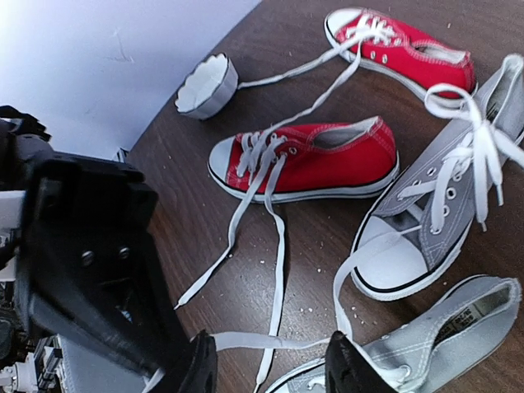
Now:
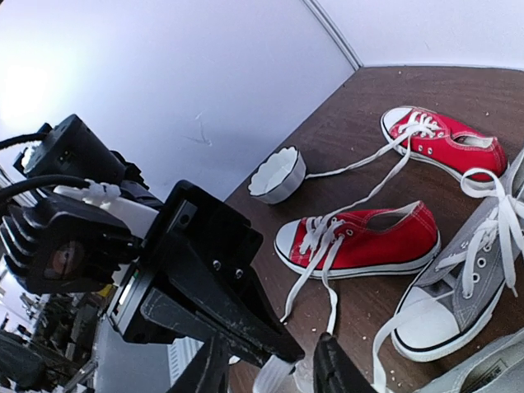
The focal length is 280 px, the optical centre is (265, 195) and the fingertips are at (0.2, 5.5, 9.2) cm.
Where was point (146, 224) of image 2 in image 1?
[14, 213]
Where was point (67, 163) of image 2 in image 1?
out of view
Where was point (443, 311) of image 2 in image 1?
[410, 248]
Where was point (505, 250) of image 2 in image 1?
[479, 182]
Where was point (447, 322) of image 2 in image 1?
[414, 260]
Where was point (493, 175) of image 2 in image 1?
[466, 96]
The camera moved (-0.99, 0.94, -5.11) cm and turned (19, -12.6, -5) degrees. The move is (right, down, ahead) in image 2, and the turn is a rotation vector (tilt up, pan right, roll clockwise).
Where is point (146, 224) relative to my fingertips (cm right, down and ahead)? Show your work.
Same point in image 1: (14, 213)
Lens distortion: too large to triangulate
Depth ≈ 15.0 cm
Right of the camera ≈ -6.8 cm
Down from the camera ≈ 1.6 cm
Offset = (right, down, depth) − fingertips = (-6.8, 1.6, 15.0) − (0.2, 5.5, 9.2) = (-7.0, -3.9, 5.8) cm
Between the fingers? no
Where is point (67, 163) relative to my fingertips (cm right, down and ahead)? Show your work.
Same point in image 1: out of view, so can't triangulate
Depth ≈ 15.3 cm
Right of the camera ≈ -13.2 cm
Down from the camera ≈ -2.1 cm
Offset = (right, down, depth) − fingertips = (-13.2, -2.1, 15.3) − (0.2, 5.5, 9.2) = (-13.4, -7.6, 6.1) cm
Between the fingers? no
